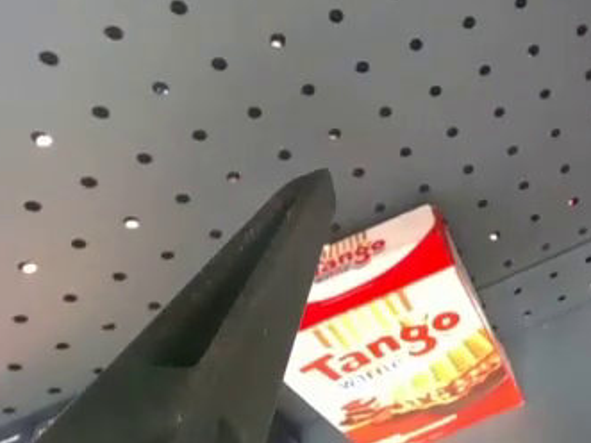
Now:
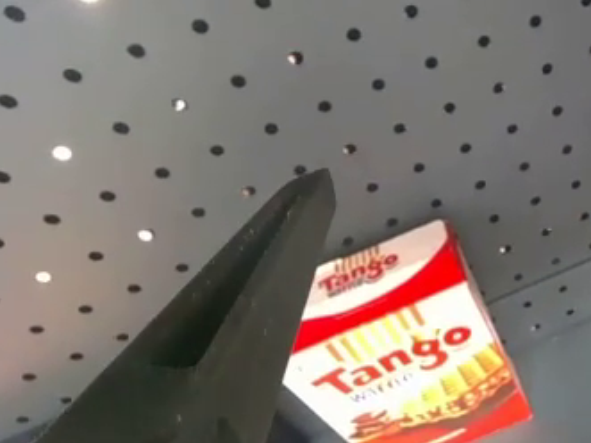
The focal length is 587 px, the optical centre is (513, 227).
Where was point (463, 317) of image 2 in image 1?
[452, 302]
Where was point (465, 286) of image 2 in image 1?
[453, 271]
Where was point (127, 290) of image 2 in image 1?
[112, 278]
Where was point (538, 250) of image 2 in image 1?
[528, 236]
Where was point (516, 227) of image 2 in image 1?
[505, 212]
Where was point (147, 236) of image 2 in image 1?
[132, 224]
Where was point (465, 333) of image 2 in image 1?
[454, 318]
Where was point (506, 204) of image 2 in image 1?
[494, 189]
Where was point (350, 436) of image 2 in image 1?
[341, 423]
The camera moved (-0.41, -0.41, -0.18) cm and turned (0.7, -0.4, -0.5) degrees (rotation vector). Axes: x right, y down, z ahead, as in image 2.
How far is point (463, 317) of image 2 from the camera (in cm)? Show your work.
In image 1: (452, 302)
Lens distortion: small
With the camera's turn undone = (452, 302) rotated by (-0.7, 0.4, 0.5) degrees = (455, 309)
Disparity in x = 455 − 463 = -8 px, too small to triangulate
Estimated depth ≈ 28.5 cm
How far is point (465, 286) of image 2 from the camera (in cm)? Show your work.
In image 1: (453, 271)
Lens distortion: small
With the camera's turn undone = (453, 271) rotated by (-0.7, 0.4, 0.5) degrees = (457, 278)
Disparity in x = 457 − 465 = -8 px, too small to triangulate
Estimated depth ≈ 27.3 cm
